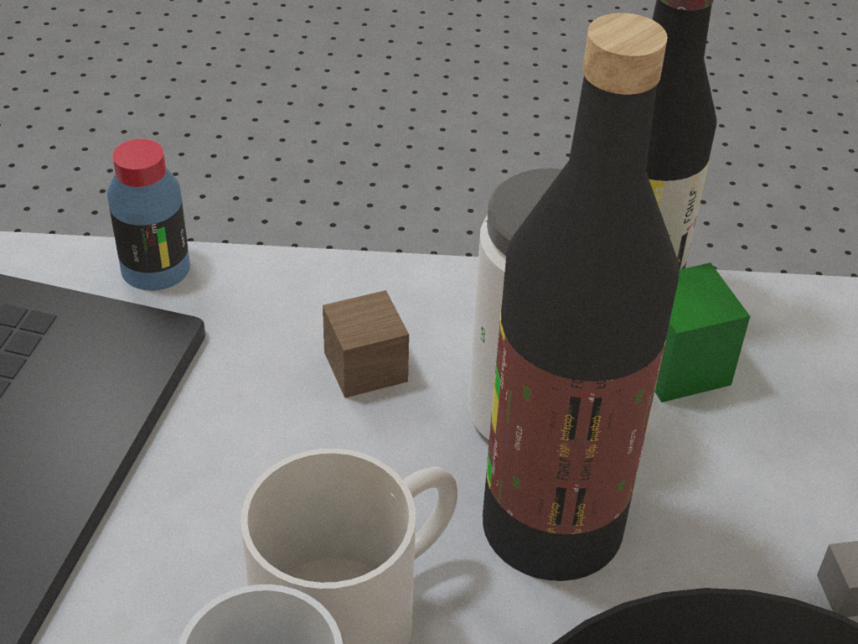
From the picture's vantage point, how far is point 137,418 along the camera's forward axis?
738mm

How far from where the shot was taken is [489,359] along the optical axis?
70.2 centimetres

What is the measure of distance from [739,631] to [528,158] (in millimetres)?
1597

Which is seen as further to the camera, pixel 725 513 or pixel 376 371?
pixel 376 371

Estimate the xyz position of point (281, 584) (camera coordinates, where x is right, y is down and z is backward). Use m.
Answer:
(-0.064, 0.114, -0.577)

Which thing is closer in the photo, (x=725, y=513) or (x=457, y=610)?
(x=457, y=610)

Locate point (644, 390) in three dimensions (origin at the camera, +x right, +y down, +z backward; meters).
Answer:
(0.098, 0.031, -0.600)

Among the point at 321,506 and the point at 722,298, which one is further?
the point at 722,298

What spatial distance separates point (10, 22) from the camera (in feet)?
7.956

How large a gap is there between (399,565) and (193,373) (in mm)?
243

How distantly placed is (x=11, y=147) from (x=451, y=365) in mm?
1561

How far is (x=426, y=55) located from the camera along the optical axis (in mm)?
2384

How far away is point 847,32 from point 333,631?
2212 mm

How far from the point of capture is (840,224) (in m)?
2.074

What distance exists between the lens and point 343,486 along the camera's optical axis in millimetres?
643

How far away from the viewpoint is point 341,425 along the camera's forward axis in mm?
755

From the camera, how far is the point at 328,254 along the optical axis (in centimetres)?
86.1

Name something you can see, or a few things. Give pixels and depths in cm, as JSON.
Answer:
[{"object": "cube", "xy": [365, 343], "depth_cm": 74.7}]
